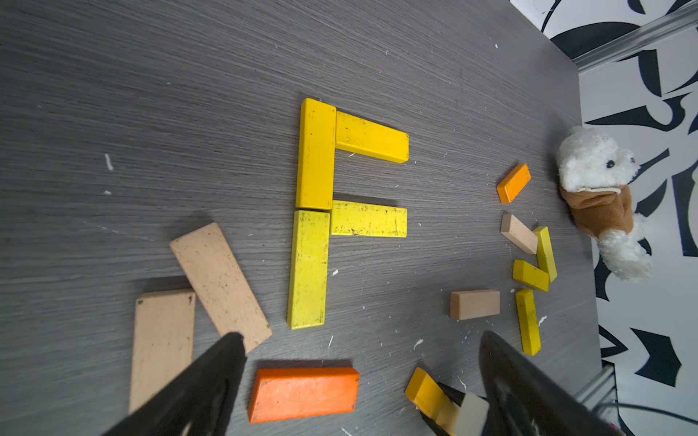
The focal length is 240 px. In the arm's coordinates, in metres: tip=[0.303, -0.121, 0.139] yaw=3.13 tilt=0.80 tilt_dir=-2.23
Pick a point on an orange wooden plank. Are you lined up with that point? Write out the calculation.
Orange wooden plank: at (301, 392)
Where the gripper would land if it went straight down: (274, 295)
Offset right in the image ≈ 0.021 m
Offset up in the image ≈ -0.069 m
Image right, in the arm's axes = (cos(yaw), sin(yaw)) = (cos(3.13), sin(3.13)) = (-1.000, 0.012)
Image up, in the arm's axes = (-sin(yaw), cos(yaw)) = (-0.012, -1.000)
Move = offset right × image right + offset up × image up = 0.021 × (-1.000, 0.012) + (-0.069) × (-0.012, -1.000) = (-0.020, 0.069) m
Goal = tip + move = (0.303, -0.121) + (-0.020, 0.069) = (0.283, -0.052) m
Distance to move = √((-0.020)² + 0.069²) = 0.072 m
Lined up (within 0.02 m)? 0.072 ≥ 0.02, so no
